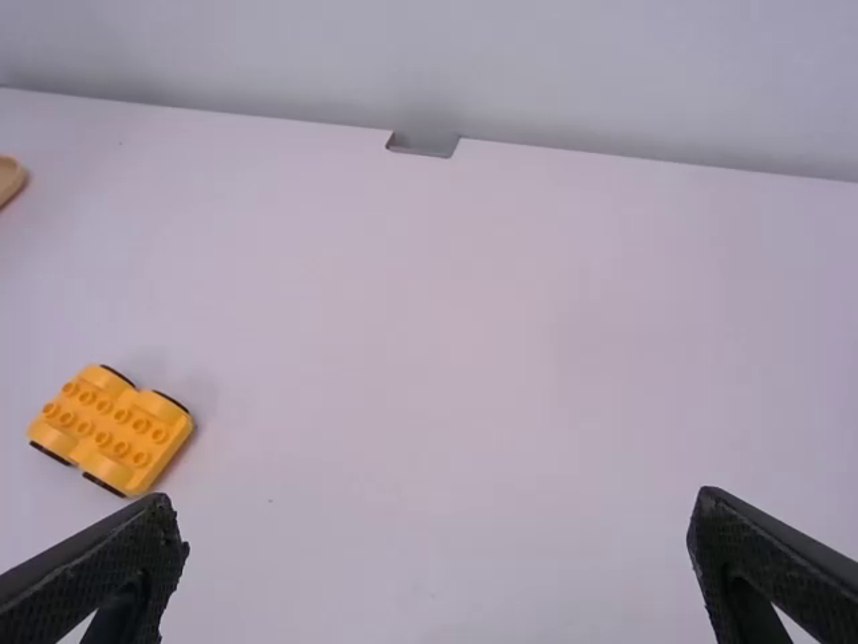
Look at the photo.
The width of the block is 2.3 inches.
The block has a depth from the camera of 12.3 inches.
